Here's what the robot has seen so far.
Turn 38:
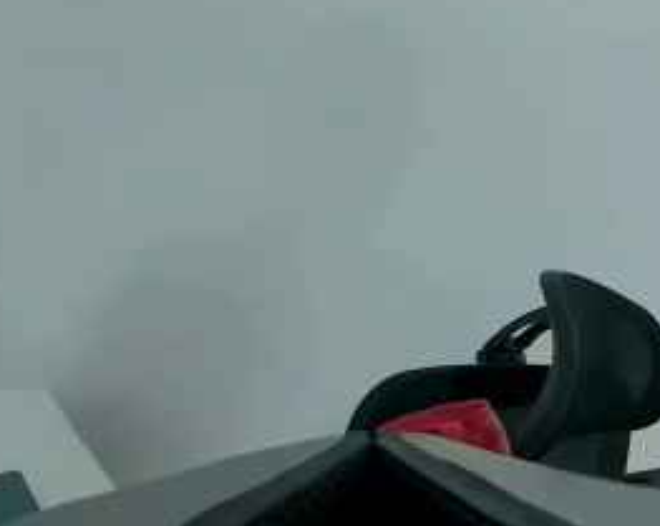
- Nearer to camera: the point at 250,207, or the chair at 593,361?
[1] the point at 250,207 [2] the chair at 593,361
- 2
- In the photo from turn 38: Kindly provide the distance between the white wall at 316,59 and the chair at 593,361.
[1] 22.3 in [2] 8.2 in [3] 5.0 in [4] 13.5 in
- 1
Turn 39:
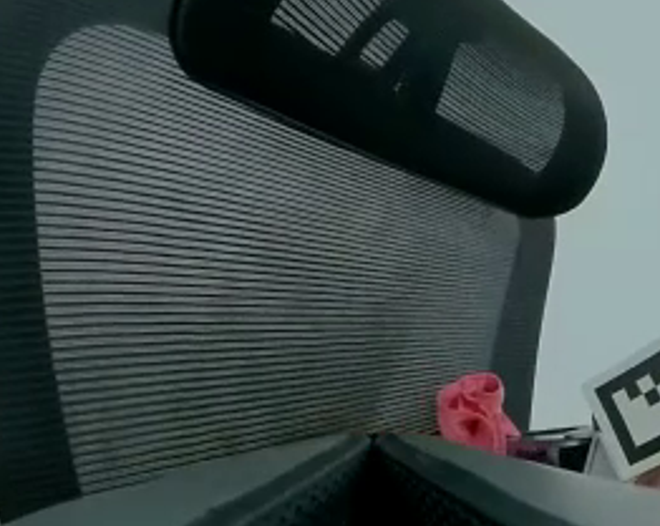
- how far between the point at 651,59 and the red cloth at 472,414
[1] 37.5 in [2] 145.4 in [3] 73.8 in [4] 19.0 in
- 1
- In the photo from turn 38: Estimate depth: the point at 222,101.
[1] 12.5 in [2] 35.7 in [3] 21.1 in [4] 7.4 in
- 3
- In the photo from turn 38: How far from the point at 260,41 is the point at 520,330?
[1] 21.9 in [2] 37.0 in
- 1
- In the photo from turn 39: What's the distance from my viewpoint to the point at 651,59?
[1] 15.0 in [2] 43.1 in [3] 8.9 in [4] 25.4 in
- 4
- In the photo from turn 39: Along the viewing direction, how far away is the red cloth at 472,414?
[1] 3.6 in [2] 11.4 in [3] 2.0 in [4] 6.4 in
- 2
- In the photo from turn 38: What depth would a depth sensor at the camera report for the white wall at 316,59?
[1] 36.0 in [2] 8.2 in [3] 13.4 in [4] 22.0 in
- 4
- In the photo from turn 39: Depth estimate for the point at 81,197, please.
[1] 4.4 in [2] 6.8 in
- 2
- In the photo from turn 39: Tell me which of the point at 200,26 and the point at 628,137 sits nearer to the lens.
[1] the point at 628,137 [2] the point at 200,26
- 2
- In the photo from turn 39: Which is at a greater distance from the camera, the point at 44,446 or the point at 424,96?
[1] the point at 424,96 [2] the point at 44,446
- 1
